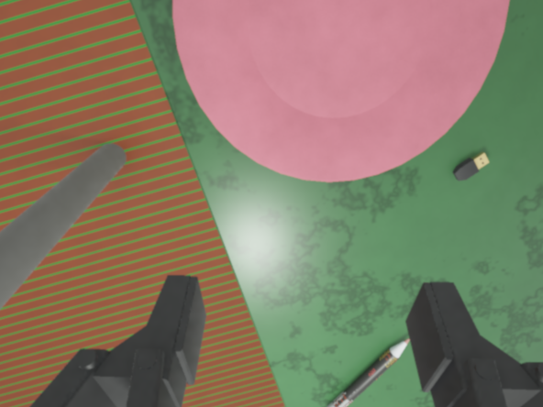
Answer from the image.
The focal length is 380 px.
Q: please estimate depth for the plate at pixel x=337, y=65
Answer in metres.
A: 0.317 metres
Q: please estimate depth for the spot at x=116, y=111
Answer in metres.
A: 1.209 metres
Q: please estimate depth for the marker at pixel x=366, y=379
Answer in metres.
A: 0.460 metres
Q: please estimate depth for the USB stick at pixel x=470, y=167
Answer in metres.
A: 0.361 metres
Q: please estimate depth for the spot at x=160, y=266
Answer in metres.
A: 1.454 metres
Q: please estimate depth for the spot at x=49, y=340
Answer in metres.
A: 1.554 metres
